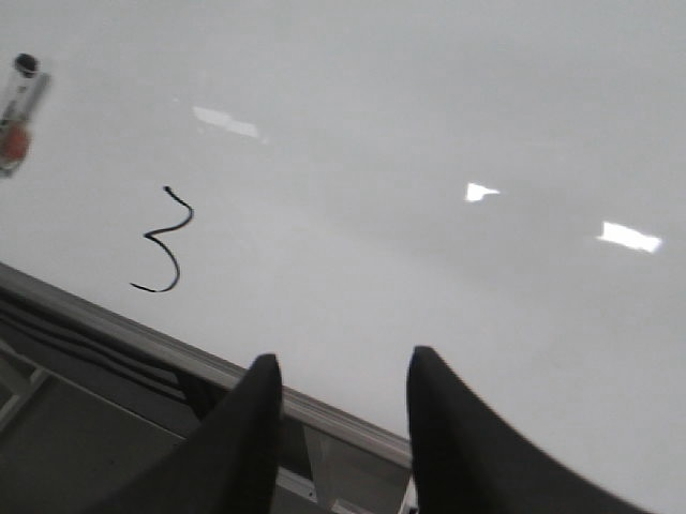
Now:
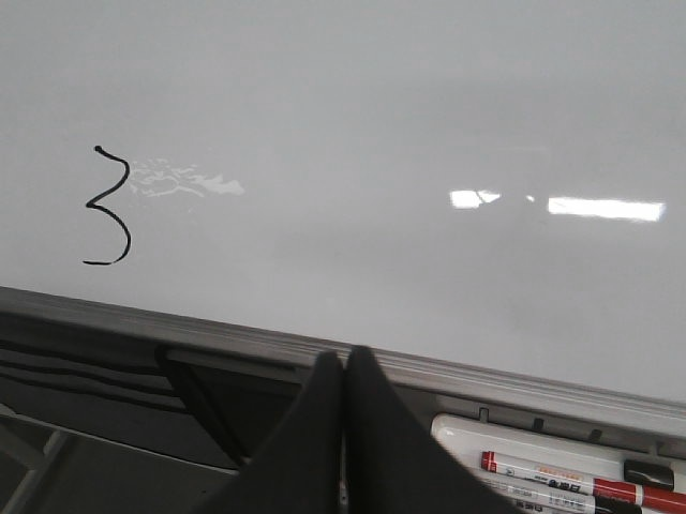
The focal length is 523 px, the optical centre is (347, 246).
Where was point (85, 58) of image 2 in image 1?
[170, 106]
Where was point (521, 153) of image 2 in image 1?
[555, 308]
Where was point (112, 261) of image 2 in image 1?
[157, 290]
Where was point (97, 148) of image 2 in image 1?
[165, 188]
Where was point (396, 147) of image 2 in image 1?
[443, 270]
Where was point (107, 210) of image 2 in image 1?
[163, 245]
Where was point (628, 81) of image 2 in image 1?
[665, 278]
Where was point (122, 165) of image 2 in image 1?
[186, 209]
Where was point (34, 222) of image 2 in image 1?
[91, 235]
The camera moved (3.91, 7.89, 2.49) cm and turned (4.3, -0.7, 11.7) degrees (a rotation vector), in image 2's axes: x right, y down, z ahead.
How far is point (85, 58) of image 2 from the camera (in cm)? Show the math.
Match in image 1: (170, 106)
Lens distortion: small
Corrected for the turn = (170, 106) rotated by (-4.3, 0.7, -11.7) degrees = (159, 185)
Shift in y = 185 − 58 = 127 px
Pixels from centre = 185 − 246 = -61 px
Depth = (focal length × move down − pixels from centre × move ahead) ÷ shift = (523 × 7.89 − (-61) × 2.49) ÷ 127 = (4126.47 − (-151.89)) ÷ 127 = 4278.36 ÷ 127 = 33.7 cm
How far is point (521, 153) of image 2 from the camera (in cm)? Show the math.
Match in image 1: (555, 308)
Lens distortion: small
Corrected for the turn = (555, 308) rotated by (-4.3, 0.7, -11.7) degrees = (577, 303)
Shift in y = 303 − 153 = 150 px
Pixels from centre = 303 − 246 = 57 px
Depth = (focal length × move down − pixels from centre × move ahead) ÷ shift = (523 × 7.89 − 57 × 2.49) ÷ 150 = (4126.47 − 141.93) ÷ 150 = 3984.54 ÷ 150 = 26.6 cm
